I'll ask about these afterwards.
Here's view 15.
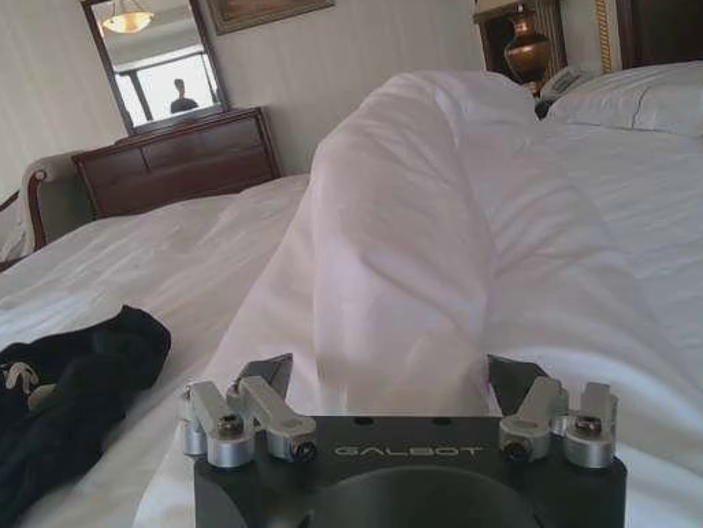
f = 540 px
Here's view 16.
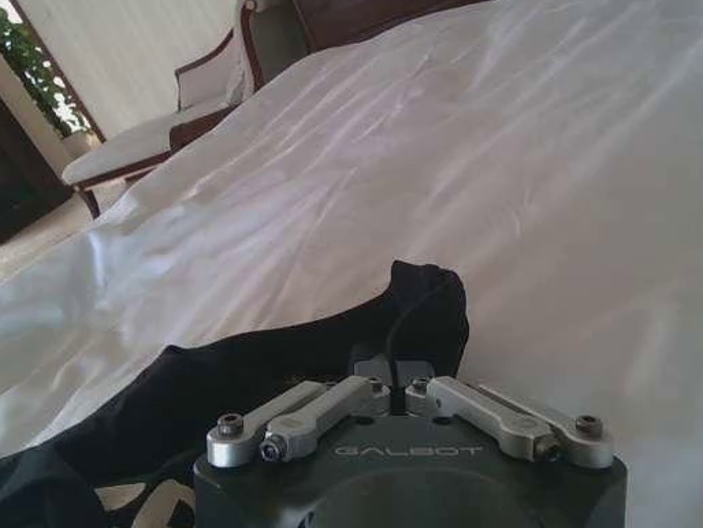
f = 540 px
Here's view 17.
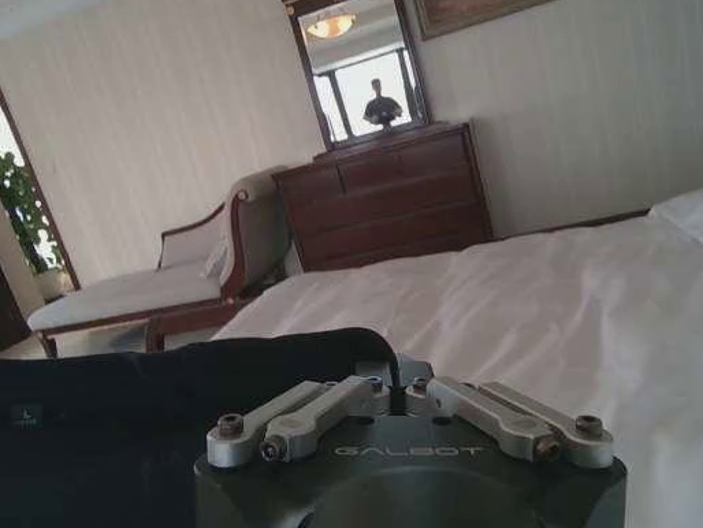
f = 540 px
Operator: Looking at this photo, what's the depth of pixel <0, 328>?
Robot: Depth: 4369 millimetres.
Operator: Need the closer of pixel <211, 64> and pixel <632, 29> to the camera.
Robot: Looks like pixel <632, 29>.
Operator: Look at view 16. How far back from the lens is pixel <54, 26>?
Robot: It's 3665 millimetres away.
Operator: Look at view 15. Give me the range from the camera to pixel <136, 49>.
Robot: It's about 3367 millimetres away.
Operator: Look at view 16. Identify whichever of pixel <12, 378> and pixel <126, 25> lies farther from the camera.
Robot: Pixel <126, 25>, by depth.
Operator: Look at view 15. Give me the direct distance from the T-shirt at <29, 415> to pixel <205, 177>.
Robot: Just about 2844 millimetres.
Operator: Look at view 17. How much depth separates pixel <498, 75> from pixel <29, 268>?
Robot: Close to 1781 millimetres.
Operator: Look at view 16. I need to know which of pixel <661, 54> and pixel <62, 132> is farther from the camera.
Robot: I think pixel <62, 132>.
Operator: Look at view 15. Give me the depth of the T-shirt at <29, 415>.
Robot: Looks like 500 millimetres.
